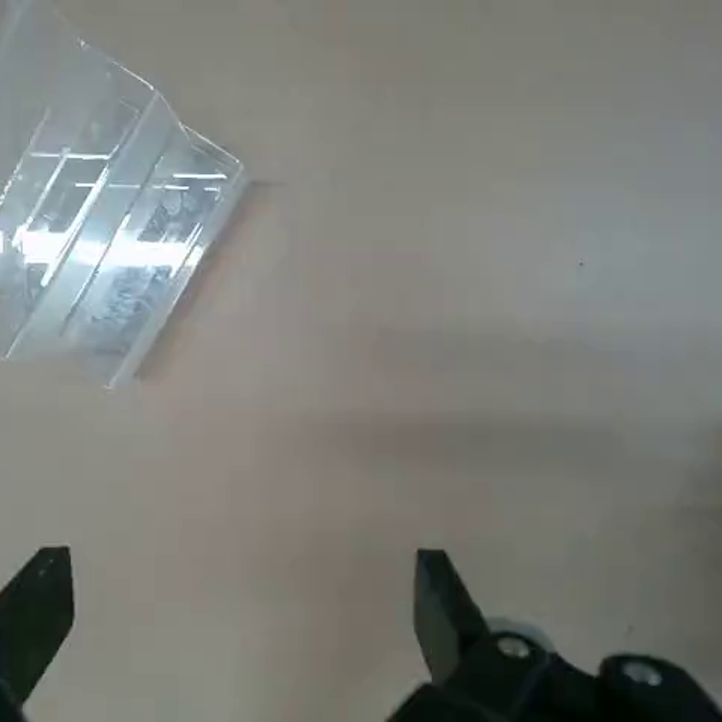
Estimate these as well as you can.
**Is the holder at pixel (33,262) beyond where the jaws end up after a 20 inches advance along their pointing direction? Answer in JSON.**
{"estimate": false}

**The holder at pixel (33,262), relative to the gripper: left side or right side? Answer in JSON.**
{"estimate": "left"}

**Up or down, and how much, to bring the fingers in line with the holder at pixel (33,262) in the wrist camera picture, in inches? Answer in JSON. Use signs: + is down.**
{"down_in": -3.8}

